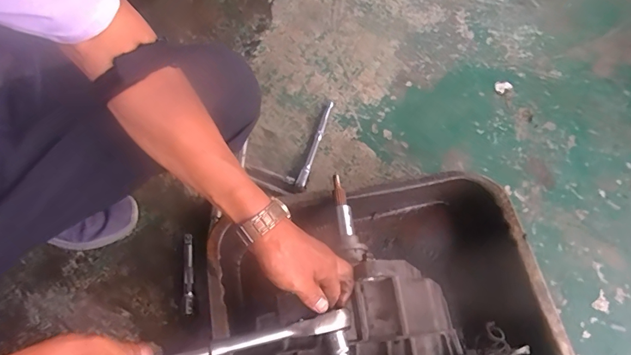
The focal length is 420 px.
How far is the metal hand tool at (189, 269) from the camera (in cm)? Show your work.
Edge pixels: (188, 233), (188, 315)
Actual span across the line of sight ~ 12.7 cm
Span in the image = 315 - 233 = 82 px
Distance = focal length * actual span / span in the image = 420 * 12.7 / 82 = 65.0 cm
